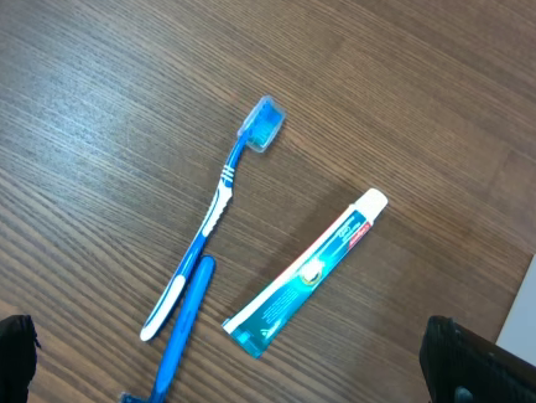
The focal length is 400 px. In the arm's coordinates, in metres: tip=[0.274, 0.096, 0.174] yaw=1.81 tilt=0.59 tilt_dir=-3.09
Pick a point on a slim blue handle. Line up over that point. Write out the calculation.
Slim blue handle: pixel (187, 315)
Where the gripper would land: (196, 276)
Error right in the image ≈ -0.005 m
Error up in the image ≈ -0.025 m
Image right, in the arm's axes = (cos(yaw), sin(yaw)) = (cos(1.81), sin(1.81)) = (-0.237, 0.972)
Image up, in the arm's axes = (-sin(yaw), cos(yaw)) = (-0.972, -0.237)
Move = error right × image right + error up × image up = -0.005 × (-0.237, 0.972) + (-0.025) × (-0.972, -0.237) = (0.025, 0.001) m
Target = tip + move = (0.274, 0.096) + (0.025, 0.001) = (0.299, 0.097) m
Length of the move = √(0.025² + 0.001²) = 0.025 m
Already lined up (within 0.02 m)? 0.025 ≥ 0.02, so no
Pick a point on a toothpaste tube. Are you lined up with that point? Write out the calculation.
Toothpaste tube: pixel (253, 327)
Where the gripper would land: (196, 276)
Error right in the image ≈ 0.039 m
Error up in the image ≈ -0.035 m
Image right, in the arm's axes = (cos(yaw), sin(yaw)) = (cos(1.81), sin(1.81)) = (-0.237, 0.972)
Image up, in the arm's axes = (-sin(yaw), cos(yaw)) = (-0.972, -0.237)
Move = error right × image right + error up × image up = 0.039 × (-0.237, 0.972) + (-0.035) × (-0.972, -0.237) = (0.025, 0.046) m
Target = tip + move = (0.274, 0.096) + (0.025, 0.046) = (0.299, 0.142) m
Length of the move = √(0.025² + 0.046²) = 0.052 m
Lined up (within 0.02 m)? 0.052 ≥ 0.02, so no
